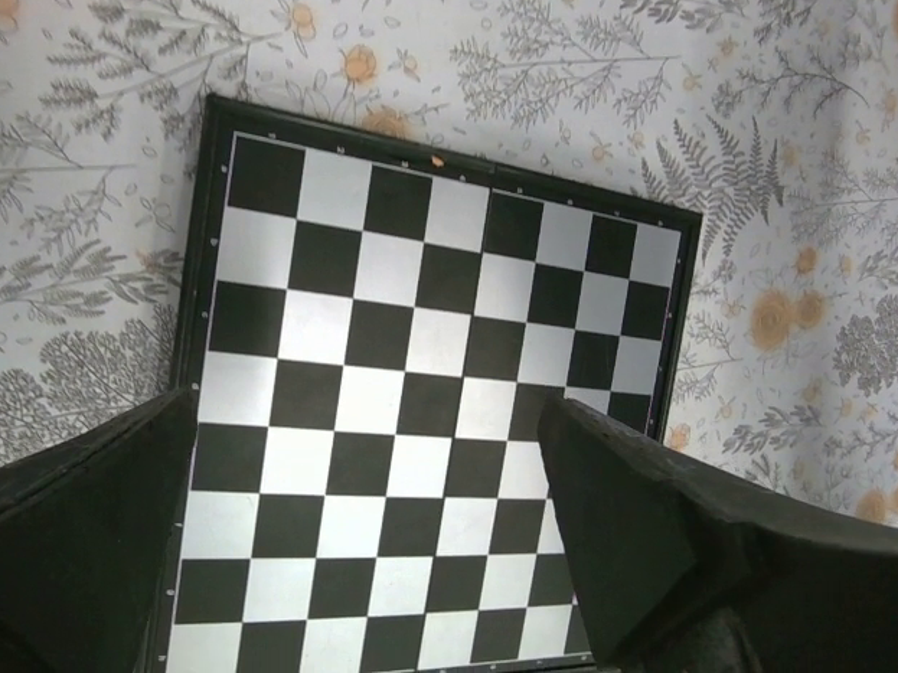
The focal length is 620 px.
Q: In the left-right direction, how far is the chessboard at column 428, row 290 from the fingers?
A: Relative to the jaws, the side-to-side position of the chessboard is 32 millimeters right.
Q: How far forward until the jaws are level with the chessboard?
A: Along the tool axis, the chessboard sits beyond the tool tip by 157 millimeters.
